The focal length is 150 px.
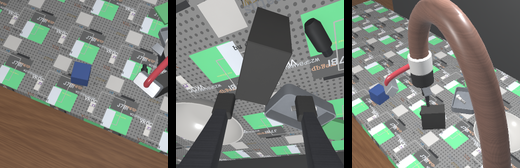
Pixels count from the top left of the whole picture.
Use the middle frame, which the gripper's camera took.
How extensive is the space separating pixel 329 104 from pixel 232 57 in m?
0.176

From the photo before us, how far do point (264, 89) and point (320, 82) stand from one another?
0.392 feet

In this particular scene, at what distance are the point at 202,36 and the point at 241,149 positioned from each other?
1.149ft

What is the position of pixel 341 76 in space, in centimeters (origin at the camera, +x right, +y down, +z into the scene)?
(11.8, -1.0, 21.6)

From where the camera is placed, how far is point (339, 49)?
186mm

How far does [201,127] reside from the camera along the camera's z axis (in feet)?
1.120

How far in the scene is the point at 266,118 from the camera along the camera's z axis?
1.029 feet

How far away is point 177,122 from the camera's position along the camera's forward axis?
31.4 centimetres

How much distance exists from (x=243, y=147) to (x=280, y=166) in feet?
0.749

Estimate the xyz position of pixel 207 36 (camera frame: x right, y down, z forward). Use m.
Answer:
(-0.065, -0.059, 0.192)

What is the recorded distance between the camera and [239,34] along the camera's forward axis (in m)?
0.186

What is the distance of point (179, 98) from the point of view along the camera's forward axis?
0.291 metres

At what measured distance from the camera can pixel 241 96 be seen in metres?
0.157

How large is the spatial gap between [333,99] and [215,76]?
19.7cm

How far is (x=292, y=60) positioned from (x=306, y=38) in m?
0.035

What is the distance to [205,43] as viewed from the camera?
20.0 centimetres

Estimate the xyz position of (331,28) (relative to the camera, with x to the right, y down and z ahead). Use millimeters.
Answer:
(81, -63, 169)

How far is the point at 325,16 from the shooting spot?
0.161m
